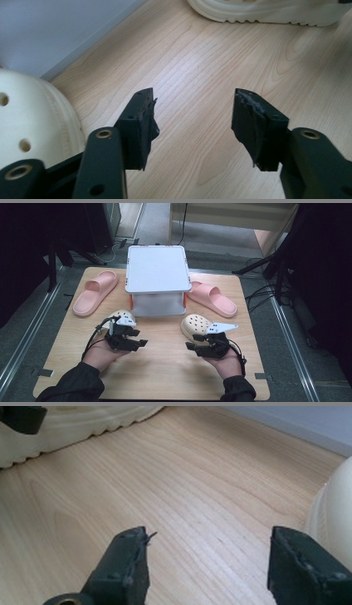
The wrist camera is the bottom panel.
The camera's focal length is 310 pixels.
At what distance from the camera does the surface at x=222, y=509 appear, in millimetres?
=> In this image, the depth of the surface at x=222, y=509 is roughly 242 mm.
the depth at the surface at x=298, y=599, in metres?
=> The surface at x=298, y=599 appears at a camera distance of 0.079 m.
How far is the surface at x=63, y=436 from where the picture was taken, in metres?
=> In this image, the depth of the surface at x=63, y=436 is roughly 0.329 m.
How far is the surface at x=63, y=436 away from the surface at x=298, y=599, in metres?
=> Going straight from the surface at x=63, y=436 to the surface at x=298, y=599 covers 0.305 m.
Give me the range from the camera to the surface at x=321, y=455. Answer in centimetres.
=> From the lens, the surface at x=321, y=455 is about 25.3 cm away.
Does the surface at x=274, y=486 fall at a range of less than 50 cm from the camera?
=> Yes
